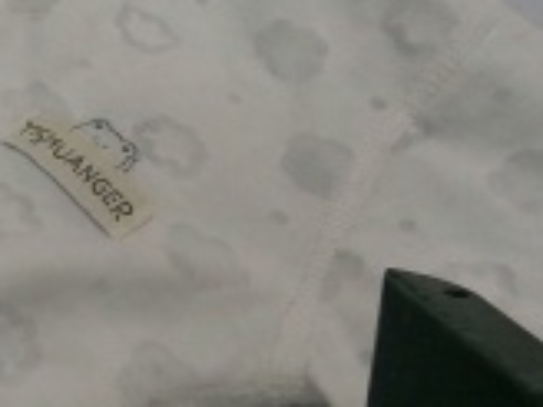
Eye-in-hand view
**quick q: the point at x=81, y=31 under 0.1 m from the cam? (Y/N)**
N

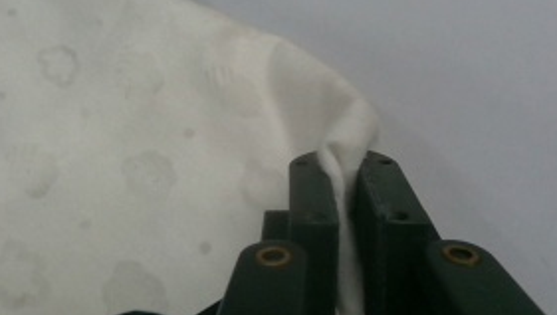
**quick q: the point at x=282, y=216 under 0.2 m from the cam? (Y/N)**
Y

